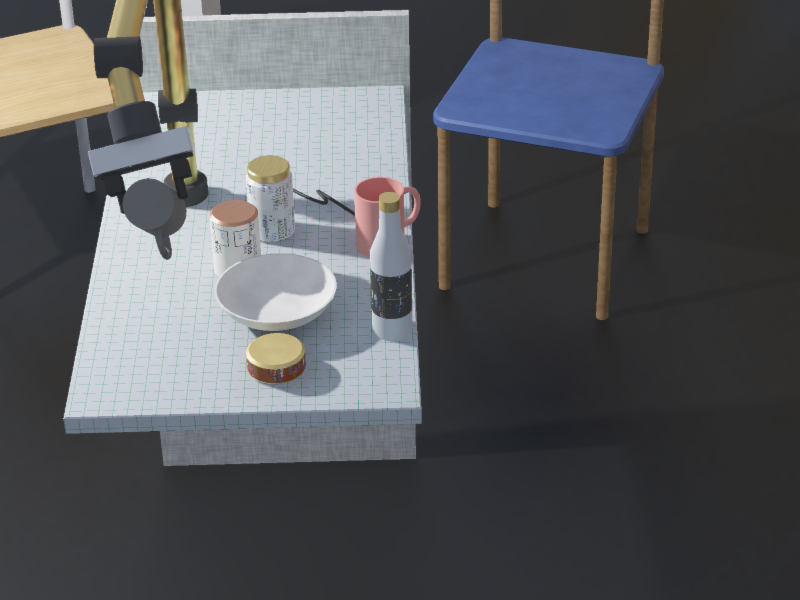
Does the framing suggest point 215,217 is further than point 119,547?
No

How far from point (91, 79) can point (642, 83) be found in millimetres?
1256

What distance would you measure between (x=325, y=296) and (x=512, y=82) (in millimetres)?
1573

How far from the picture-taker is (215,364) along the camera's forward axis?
9.093ft

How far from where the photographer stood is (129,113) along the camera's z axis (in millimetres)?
2512

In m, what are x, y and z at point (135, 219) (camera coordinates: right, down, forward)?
(-0.345, -0.105, 2.483)

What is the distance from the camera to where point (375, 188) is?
300.2 cm

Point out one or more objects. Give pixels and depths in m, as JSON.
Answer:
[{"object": "bowl", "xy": [275, 291], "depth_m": 2.913}, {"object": "bottle", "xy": [391, 274], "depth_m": 2.742}]

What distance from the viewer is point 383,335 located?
280.9cm

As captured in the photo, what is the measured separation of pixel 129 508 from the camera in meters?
3.843

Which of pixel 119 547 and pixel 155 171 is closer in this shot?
pixel 155 171

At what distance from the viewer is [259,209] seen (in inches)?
117.89

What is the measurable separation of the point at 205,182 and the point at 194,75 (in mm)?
373

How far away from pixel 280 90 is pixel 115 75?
93.3cm

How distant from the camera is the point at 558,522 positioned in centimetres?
378.6

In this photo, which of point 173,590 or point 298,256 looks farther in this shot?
point 173,590

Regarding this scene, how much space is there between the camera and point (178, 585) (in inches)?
143.98

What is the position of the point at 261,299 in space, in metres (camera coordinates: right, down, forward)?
(-0.211, -0.001, 2.898)
